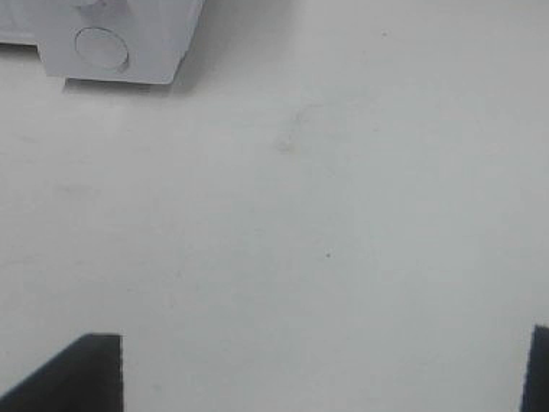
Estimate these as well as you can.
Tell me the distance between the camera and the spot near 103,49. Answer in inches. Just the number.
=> 20.1
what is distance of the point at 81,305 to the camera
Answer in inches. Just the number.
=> 16.8
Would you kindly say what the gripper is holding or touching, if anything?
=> The gripper does not appear to be holding or touching anything.
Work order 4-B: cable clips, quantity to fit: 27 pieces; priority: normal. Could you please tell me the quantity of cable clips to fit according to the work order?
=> 27 pieces
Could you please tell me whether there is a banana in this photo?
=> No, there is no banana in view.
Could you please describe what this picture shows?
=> It shows a mostly empty pale surface with a few small marks, part of a white box-like object with a circular outline at the top left, and dark gripper fingers at the lower corners.
